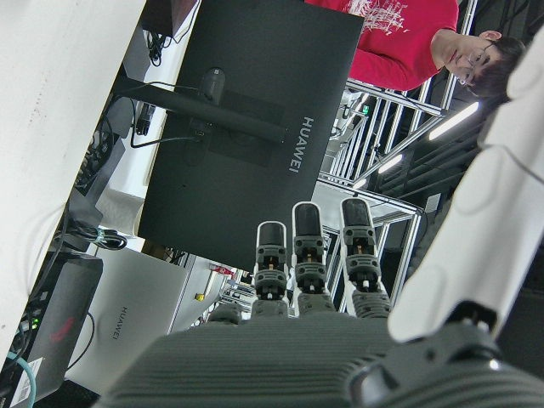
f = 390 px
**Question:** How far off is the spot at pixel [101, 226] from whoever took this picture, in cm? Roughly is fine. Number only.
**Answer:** 84

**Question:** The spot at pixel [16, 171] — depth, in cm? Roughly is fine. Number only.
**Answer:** 43

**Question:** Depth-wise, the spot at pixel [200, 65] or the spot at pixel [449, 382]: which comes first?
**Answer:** spot at pixel [449, 382]

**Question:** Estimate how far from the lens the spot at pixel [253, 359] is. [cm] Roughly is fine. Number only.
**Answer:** 10

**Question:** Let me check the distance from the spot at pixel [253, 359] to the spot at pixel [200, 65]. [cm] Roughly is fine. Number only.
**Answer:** 76

